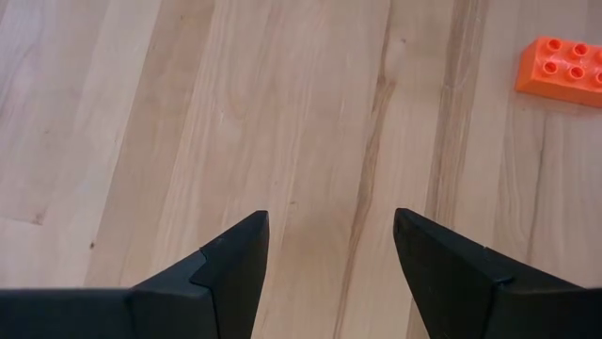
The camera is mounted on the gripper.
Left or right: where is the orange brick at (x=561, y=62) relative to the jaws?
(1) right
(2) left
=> (1) right
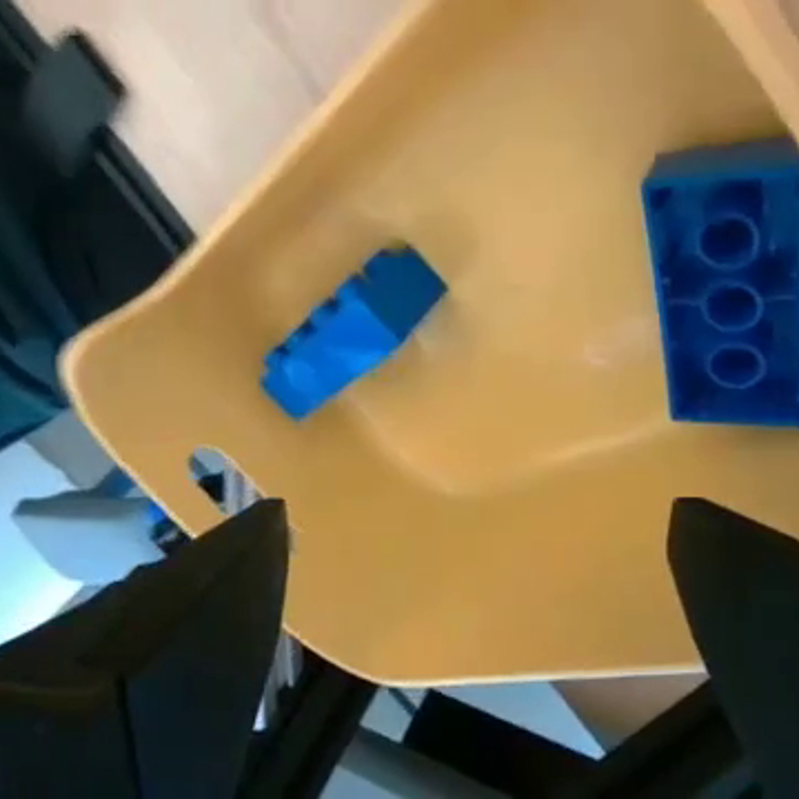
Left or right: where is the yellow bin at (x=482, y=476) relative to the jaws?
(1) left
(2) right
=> (2) right
